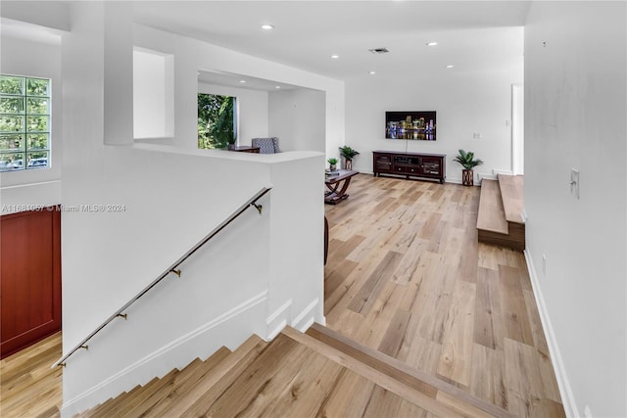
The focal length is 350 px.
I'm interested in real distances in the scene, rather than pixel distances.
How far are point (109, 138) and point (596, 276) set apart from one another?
113 inches

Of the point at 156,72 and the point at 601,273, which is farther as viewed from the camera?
the point at 156,72

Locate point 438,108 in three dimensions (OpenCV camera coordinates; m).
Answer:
(3.06, -2.47, 8.55)

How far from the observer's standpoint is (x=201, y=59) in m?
5.18

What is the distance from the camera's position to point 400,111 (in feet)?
29.6

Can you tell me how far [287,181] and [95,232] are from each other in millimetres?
1839

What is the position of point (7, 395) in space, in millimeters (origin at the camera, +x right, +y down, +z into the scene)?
(-3066, 1874, 3496)

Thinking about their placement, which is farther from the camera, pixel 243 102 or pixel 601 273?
pixel 243 102

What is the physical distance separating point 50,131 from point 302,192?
3.85 metres

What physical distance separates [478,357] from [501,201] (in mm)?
4279

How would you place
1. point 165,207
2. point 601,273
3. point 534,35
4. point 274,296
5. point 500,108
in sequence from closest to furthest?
point 601,273, point 274,296, point 165,207, point 534,35, point 500,108

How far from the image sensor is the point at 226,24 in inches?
172

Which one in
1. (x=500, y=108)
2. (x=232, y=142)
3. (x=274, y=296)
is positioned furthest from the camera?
(x=232, y=142)

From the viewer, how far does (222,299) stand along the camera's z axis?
1972mm

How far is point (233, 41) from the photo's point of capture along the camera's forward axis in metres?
5.15

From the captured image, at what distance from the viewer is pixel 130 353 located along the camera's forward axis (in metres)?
2.72

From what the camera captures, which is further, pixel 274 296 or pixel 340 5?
pixel 340 5

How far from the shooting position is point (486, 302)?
282cm

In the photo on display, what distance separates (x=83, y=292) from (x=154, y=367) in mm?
973

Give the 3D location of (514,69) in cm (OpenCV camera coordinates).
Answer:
(422, -294, 732)

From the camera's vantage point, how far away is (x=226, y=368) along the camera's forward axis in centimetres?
163

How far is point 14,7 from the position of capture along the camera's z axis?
108 inches

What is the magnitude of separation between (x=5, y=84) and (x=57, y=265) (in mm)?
2158
